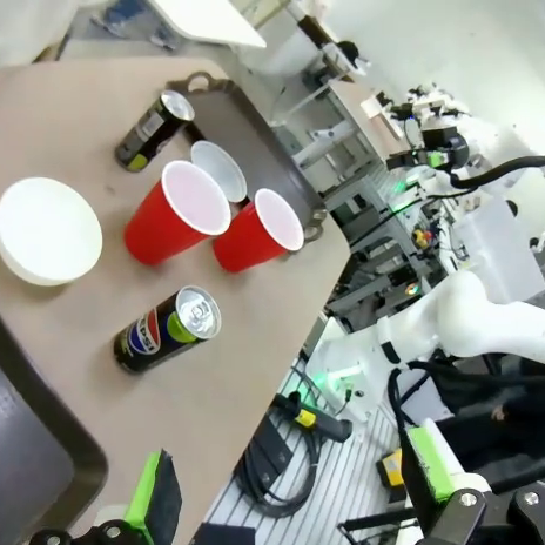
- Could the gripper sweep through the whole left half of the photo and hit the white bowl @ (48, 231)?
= yes
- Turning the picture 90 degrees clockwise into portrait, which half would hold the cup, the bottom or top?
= top
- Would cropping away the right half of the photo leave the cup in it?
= yes
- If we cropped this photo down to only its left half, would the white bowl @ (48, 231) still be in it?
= yes
